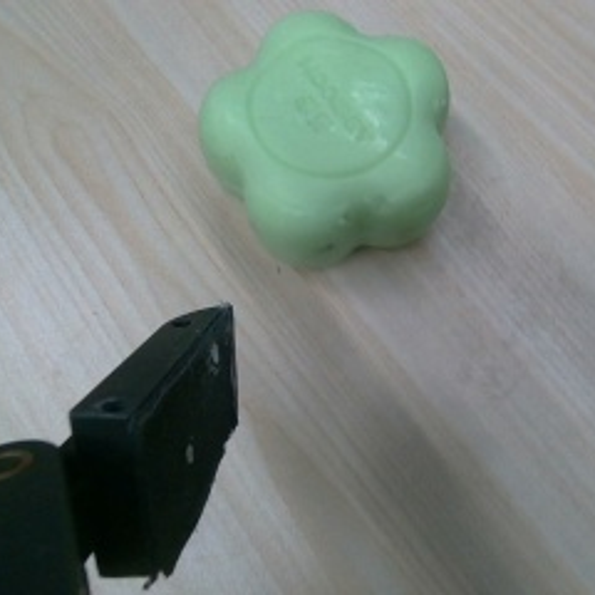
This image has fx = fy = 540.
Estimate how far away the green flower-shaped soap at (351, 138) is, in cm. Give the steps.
True span ≈ 5.7 cm
Edges: (202, 143), (437, 136)
Apparent span = sqrt((437 - 202)^2 + (143 - 136)^2) = 235 px
Distance = focal length * true span / apparent span = 540 * 5.7 / 235 = 13.1 cm
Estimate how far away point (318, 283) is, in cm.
15.4
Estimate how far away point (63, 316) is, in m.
0.148
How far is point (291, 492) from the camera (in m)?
0.139
